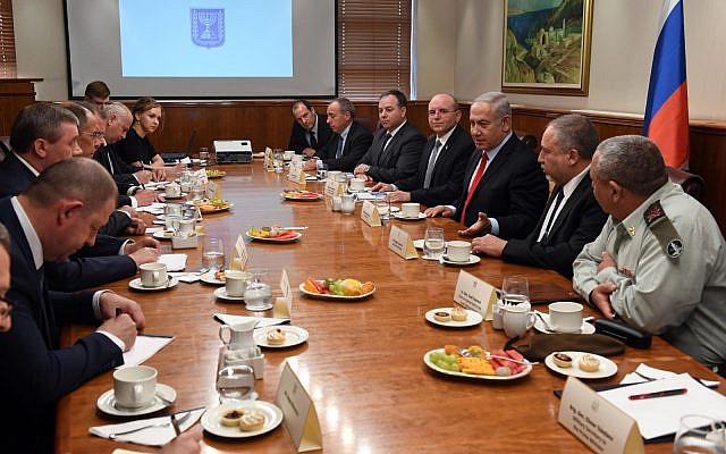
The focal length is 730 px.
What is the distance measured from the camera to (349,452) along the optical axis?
4.65 ft

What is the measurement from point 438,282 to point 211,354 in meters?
0.97

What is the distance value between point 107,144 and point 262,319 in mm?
3893

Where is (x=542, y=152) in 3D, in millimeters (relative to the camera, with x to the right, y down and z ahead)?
(826, -341, 3355)

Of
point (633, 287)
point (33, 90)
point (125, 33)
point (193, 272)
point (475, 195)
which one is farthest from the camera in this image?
point (125, 33)

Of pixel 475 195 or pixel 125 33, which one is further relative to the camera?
pixel 125 33

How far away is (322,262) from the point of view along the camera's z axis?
2.90 metres

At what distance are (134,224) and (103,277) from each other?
961 millimetres

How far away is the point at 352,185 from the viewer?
16.2 feet

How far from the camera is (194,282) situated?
103 inches

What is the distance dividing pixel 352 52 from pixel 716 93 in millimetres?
5188

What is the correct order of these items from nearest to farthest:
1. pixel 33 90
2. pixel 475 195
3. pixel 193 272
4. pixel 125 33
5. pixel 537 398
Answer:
pixel 537 398
pixel 193 272
pixel 475 195
pixel 33 90
pixel 125 33

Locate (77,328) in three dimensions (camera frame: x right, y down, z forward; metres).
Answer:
(-0.87, 0.31, 2.23)

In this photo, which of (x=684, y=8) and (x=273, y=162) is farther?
(x=273, y=162)

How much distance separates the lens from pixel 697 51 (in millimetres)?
4605

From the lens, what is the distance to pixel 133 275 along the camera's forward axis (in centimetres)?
273

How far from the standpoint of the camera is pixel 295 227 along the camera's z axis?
362 centimetres

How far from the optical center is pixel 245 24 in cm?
858

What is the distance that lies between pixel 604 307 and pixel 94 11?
750 centimetres

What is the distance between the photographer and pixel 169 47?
27.7 ft

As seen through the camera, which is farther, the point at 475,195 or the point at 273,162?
the point at 273,162

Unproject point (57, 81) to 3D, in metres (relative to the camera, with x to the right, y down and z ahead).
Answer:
(-3.42, -1.63, 8.16)

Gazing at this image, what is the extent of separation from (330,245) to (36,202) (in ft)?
4.87
